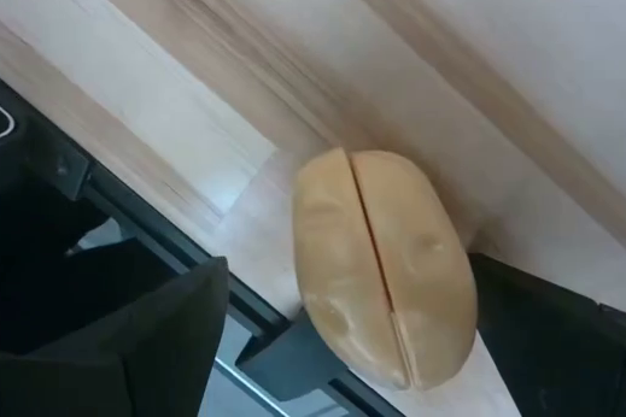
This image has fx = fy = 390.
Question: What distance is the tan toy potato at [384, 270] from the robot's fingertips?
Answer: About 35 millimeters.

